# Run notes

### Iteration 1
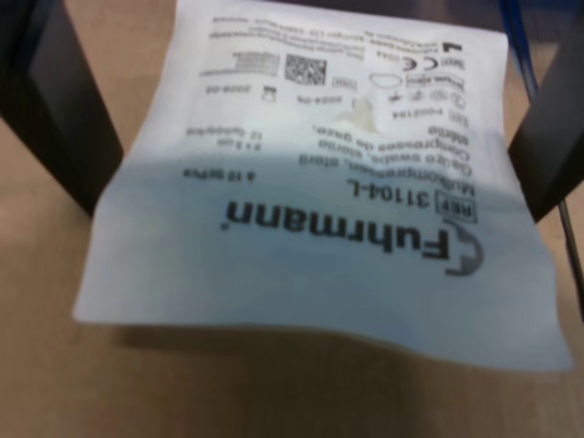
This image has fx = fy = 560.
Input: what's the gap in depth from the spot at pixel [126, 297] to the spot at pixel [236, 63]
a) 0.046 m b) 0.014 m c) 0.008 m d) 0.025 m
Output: d)
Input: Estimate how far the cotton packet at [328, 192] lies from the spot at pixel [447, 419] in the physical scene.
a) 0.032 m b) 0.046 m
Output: b)
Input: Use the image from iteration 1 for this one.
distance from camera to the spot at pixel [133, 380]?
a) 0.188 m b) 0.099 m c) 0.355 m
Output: b)

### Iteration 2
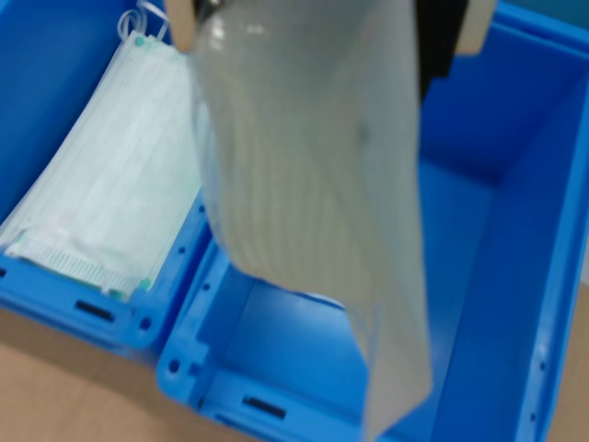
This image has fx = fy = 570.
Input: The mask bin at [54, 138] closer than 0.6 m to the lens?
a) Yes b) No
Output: a)
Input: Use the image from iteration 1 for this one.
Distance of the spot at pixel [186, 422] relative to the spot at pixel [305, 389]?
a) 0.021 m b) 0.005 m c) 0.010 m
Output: a)

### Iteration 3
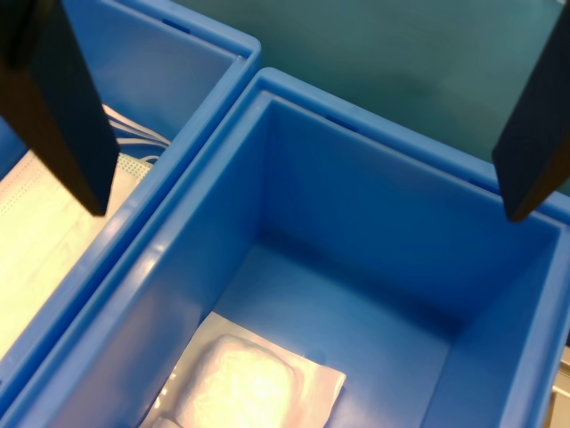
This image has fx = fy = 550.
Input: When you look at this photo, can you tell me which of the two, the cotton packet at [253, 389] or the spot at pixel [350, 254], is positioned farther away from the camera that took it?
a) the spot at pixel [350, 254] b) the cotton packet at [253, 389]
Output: a)
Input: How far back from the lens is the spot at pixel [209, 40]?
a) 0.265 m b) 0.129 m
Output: a)
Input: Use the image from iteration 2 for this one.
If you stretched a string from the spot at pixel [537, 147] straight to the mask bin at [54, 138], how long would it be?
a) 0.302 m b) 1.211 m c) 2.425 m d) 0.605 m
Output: a)
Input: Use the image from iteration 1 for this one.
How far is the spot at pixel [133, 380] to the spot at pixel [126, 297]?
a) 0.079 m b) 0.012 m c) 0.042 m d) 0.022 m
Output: d)
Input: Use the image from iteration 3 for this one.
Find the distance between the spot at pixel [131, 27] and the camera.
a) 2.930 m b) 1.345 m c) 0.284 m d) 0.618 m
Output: c)
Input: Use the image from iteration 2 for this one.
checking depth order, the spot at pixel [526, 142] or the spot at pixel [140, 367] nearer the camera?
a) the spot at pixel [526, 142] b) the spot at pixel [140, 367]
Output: b)
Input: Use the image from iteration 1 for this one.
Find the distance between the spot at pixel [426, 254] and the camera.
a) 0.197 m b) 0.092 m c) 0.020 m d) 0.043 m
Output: b)
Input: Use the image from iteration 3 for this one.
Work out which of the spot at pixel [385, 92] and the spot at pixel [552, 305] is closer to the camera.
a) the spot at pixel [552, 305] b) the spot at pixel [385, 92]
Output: a)
